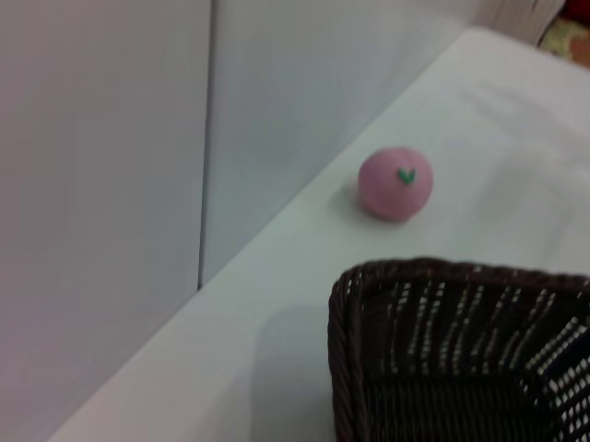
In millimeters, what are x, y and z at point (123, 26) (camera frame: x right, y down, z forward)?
(-66, -79, 227)

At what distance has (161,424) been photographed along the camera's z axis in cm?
34.8

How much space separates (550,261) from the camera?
0.496m

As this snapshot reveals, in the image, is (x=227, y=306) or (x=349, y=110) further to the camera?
(x=349, y=110)

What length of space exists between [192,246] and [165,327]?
0.065 meters

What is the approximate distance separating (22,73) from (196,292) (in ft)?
0.809

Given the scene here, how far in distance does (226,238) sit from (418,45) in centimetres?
34.6

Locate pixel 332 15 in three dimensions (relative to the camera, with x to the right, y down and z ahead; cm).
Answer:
(3.0, -14.5, 39.1)

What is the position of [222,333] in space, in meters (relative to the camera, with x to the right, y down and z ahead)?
(-0.047, 0.078, 0.398)

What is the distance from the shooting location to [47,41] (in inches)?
7.74

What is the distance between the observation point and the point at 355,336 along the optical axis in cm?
29.5

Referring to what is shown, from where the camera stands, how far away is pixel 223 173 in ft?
1.191

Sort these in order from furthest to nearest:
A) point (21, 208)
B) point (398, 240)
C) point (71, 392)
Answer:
point (398, 240)
point (71, 392)
point (21, 208)

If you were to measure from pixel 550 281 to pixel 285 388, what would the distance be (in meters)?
0.180

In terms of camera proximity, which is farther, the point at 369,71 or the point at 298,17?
the point at 369,71

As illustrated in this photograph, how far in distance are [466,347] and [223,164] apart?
7.90 inches

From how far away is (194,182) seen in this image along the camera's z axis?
337 mm

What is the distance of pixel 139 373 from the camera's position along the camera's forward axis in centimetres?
36.9

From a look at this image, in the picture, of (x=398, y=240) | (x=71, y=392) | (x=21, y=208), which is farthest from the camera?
(x=398, y=240)

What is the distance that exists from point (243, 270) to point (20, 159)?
24.1cm

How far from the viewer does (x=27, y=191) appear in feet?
0.743

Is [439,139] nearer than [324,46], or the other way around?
[324,46]

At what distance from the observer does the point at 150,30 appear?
0.243m
